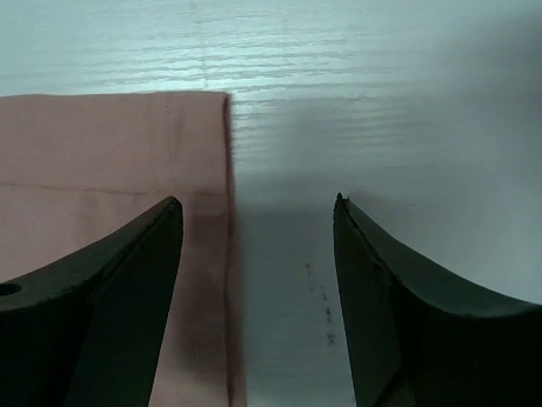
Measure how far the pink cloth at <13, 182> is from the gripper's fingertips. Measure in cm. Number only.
9.4
